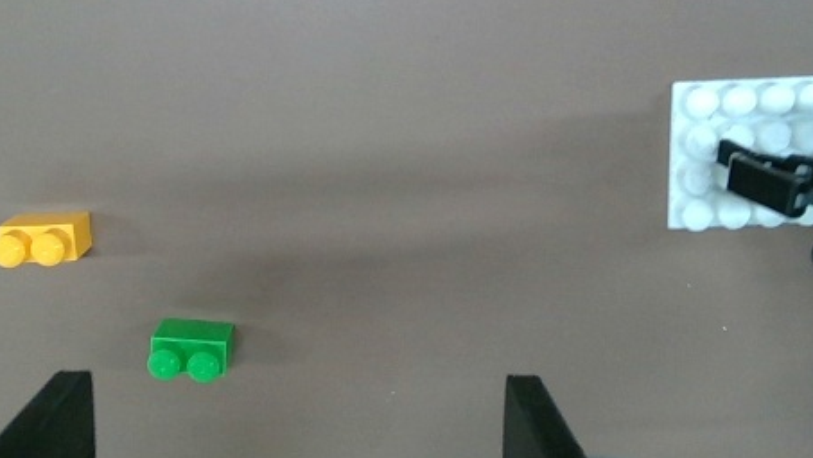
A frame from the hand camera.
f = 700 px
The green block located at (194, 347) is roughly 6.6 centimetres across.
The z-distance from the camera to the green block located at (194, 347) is 57.0 centimetres.
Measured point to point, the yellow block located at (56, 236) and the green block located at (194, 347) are 14.3 centimetres apart.
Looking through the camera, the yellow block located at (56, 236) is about 55.2 centimetres away.
